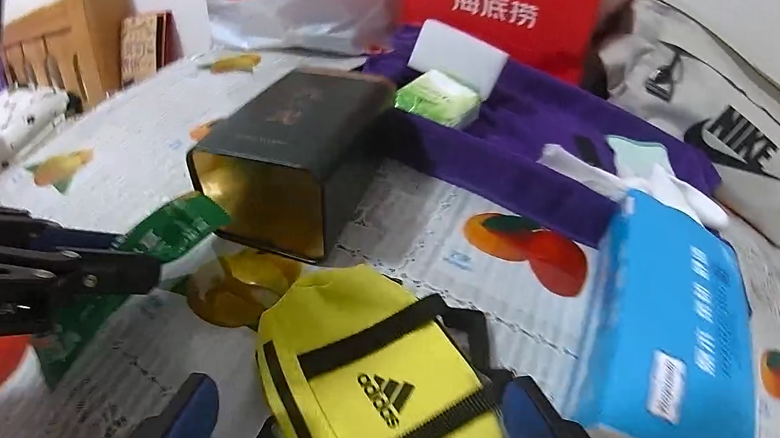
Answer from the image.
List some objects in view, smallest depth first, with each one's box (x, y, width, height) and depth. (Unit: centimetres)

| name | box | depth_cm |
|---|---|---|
| black tin box | [187, 68, 208, 195] | 17.0 |
| purple fabric box | [363, 26, 357, 221] | 35.1 |

